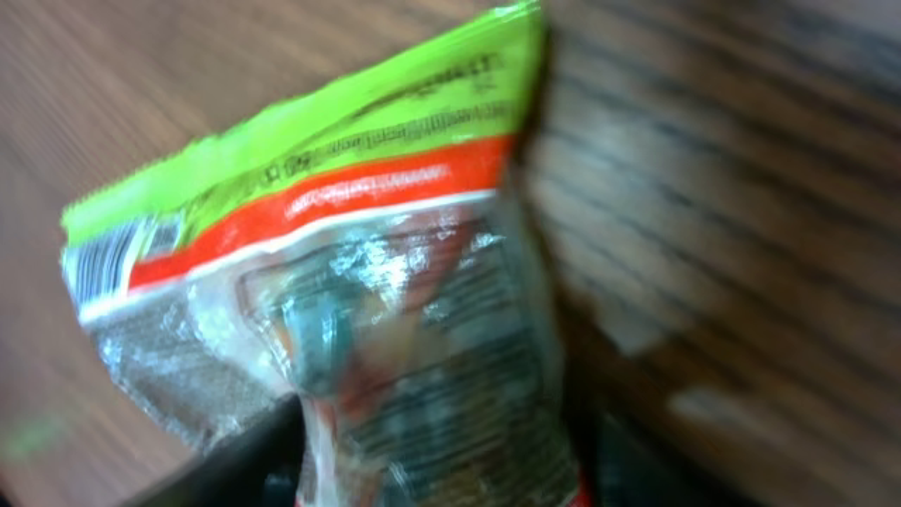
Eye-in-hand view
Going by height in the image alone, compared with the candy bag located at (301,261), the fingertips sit lower.
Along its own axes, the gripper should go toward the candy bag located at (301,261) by 2.7 cm left and 3.4 cm up.
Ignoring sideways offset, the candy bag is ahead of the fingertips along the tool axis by 0.5 cm.
